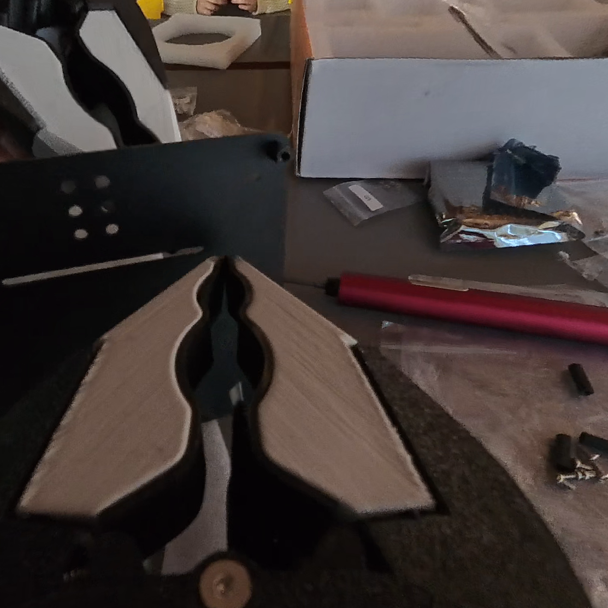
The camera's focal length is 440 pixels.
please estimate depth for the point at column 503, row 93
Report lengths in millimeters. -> 309 mm
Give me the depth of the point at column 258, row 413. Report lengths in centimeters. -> 7.9 cm
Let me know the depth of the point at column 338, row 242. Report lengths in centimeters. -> 30.3 cm
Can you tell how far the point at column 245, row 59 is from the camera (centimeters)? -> 50.0 cm
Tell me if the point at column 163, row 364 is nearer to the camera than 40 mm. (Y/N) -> N
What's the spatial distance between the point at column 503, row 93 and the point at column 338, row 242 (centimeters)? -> 13.8 cm
